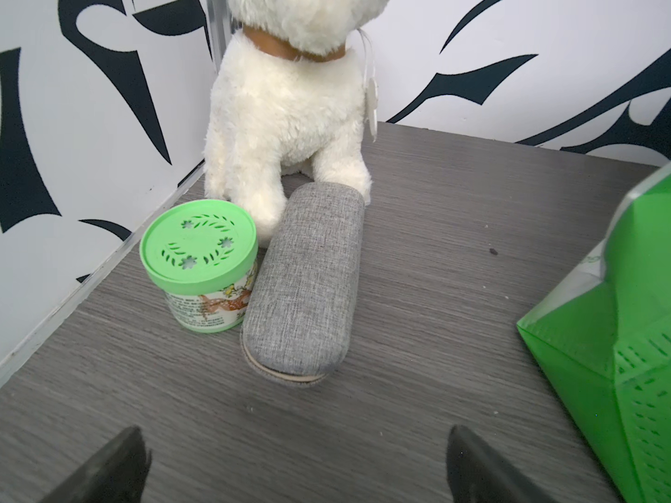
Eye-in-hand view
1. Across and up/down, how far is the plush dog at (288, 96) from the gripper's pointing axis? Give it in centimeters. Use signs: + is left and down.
(0.1, -9.0)
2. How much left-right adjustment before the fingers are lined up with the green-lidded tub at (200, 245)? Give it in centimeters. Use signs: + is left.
4.9
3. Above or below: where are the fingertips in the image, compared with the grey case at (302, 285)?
Below
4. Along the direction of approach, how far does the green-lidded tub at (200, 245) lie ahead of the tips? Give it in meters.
0.097
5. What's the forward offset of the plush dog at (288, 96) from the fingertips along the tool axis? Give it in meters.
0.161
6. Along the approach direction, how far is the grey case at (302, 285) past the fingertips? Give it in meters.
0.085
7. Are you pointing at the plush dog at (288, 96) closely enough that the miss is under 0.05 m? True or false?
False
